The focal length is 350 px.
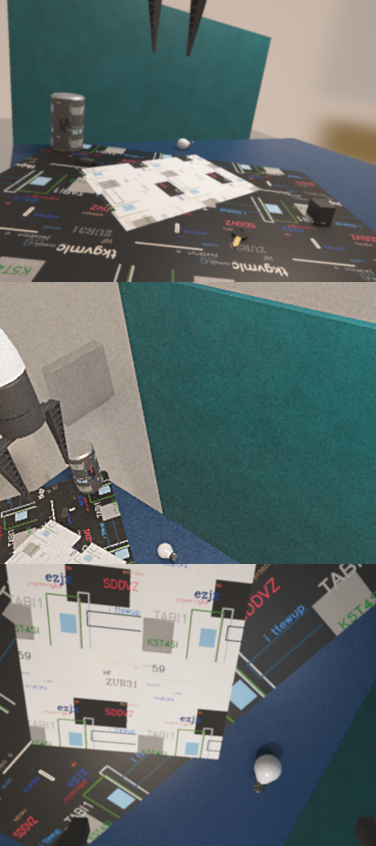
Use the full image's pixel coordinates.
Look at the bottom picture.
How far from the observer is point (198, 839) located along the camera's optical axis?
1.525 ft

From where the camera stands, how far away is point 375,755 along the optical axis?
0.71 m

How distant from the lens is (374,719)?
0.74 m

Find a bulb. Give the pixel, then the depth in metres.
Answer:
[266,772], 0.374 metres

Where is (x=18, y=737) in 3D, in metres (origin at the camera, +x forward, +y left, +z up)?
(0.381, 0.187, -0.036)

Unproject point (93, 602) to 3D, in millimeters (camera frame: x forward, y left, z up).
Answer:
(312, 84, 91)

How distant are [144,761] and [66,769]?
0.303 feet

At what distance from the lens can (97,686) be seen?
0.35 meters

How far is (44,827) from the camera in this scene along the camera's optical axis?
448 mm

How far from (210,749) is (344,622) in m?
0.19

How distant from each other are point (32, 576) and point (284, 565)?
0.22 m

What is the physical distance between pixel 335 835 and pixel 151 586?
72.6cm

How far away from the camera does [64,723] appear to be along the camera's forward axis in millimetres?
373

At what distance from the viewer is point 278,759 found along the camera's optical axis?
0.40 m

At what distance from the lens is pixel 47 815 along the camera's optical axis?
0.44m
